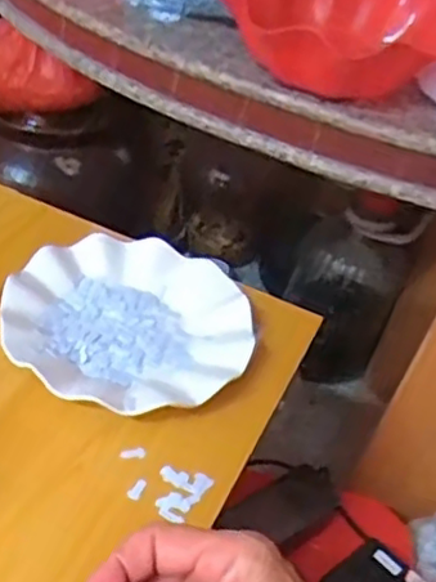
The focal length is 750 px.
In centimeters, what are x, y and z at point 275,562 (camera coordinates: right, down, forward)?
(2.4, 11.0, 29.8)

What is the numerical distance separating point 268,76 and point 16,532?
0.487 metres

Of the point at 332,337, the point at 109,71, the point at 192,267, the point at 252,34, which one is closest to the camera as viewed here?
the point at 192,267

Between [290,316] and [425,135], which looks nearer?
[290,316]

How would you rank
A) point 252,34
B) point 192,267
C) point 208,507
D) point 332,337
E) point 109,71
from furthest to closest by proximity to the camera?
1. point 332,337
2. point 109,71
3. point 252,34
4. point 192,267
5. point 208,507

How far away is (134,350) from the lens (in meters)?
0.551

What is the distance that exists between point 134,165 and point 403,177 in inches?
26.26

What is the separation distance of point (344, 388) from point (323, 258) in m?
0.249

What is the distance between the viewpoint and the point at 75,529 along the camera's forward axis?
43.5 cm

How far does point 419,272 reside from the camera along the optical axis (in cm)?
109.3

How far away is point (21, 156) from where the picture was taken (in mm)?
1117

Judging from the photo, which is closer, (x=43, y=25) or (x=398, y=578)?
(x=398, y=578)

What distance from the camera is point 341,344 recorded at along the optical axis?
118.3cm

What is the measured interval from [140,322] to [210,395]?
0.315ft

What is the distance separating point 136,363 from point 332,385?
0.735 meters

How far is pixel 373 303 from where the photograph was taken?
44.77 inches

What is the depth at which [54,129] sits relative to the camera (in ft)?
3.623

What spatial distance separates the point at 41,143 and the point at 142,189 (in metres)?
0.253

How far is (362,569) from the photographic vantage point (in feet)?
2.189

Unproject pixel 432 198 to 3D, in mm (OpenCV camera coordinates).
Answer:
(193, -80, 733)

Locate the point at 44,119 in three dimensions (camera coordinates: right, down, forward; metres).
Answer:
(-0.252, -0.244, 1.097)

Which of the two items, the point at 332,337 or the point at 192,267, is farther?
the point at 332,337

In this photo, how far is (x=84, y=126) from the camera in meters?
1.092
